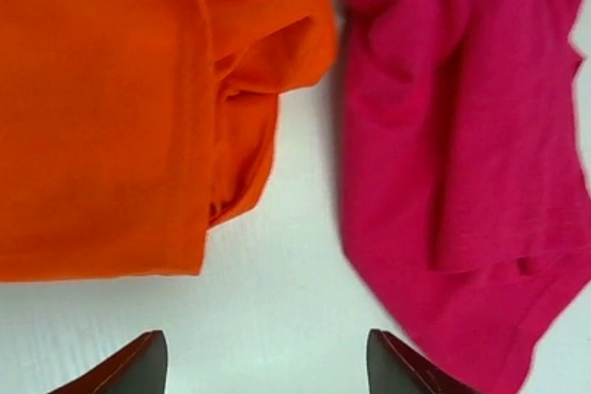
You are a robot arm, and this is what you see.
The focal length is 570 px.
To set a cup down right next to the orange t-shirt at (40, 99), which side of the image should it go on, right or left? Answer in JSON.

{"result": "left"}

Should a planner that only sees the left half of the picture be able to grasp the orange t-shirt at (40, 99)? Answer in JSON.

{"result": "yes"}

